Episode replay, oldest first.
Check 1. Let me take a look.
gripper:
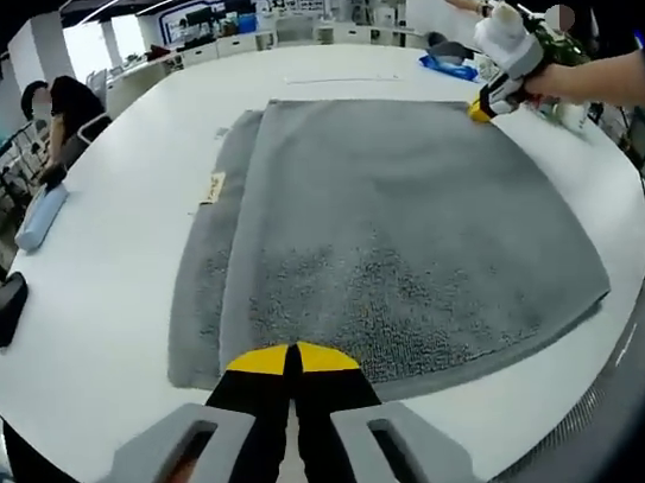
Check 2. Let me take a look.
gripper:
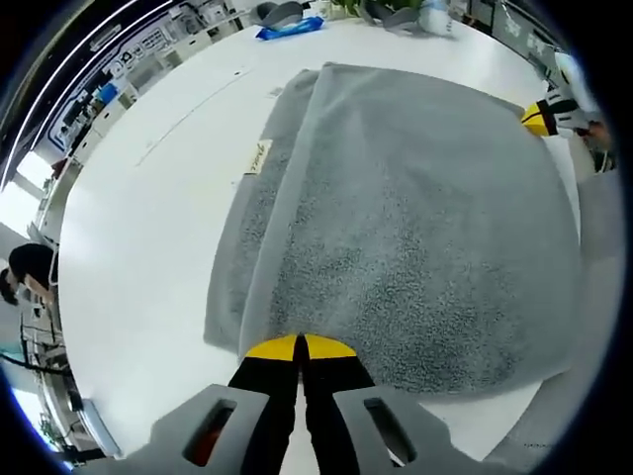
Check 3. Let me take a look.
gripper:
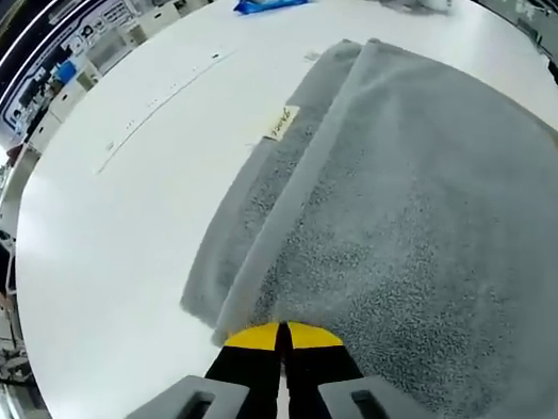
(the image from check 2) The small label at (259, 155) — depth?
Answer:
18 cm.
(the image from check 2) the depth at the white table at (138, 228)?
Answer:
19 cm.
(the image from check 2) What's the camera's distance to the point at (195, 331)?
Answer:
14 cm.
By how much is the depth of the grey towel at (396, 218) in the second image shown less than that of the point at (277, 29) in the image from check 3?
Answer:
15 cm.
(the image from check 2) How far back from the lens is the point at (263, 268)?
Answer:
13 cm.
